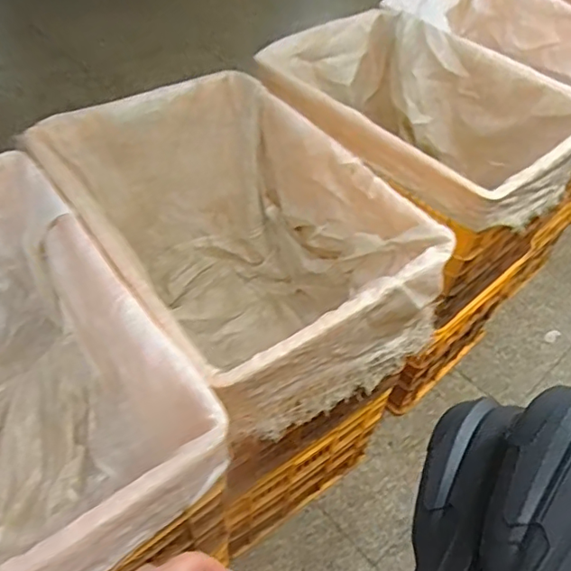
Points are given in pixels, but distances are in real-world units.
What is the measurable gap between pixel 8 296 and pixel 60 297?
0.18 meters

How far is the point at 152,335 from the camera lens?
0.70 m

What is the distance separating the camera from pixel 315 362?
2.582 ft

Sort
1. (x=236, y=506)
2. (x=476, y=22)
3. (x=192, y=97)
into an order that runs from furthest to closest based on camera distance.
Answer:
(x=476, y=22) > (x=192, y=97) > (x=236, y=506)

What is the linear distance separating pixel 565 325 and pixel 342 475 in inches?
38.19

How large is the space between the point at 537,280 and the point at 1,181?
176.5cm

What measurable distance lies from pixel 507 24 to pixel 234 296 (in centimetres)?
123.0

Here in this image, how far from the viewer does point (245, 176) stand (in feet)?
3.94

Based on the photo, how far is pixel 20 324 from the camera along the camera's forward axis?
3.683ft

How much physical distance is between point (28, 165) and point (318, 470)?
873 millimetres

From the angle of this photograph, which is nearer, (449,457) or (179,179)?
(449,457)

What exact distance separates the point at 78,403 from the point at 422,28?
121.4 cm

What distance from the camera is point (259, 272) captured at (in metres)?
1.24

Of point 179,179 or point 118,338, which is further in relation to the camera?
point 179,179

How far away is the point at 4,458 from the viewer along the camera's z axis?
98.7cm

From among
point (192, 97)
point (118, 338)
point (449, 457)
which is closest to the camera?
point (449, 457)

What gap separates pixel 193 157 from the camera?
1274 mm

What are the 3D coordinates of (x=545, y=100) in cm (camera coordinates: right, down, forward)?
(59.7, -42.5, 123.2)

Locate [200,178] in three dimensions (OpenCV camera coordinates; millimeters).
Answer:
(-196, -249, 1258)

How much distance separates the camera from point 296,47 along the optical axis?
1.34 m

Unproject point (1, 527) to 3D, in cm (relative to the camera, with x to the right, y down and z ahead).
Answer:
(-45.4, 38.6, 86.9)

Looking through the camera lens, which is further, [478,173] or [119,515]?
[478,173]

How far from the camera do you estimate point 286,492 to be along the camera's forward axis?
1.20 m
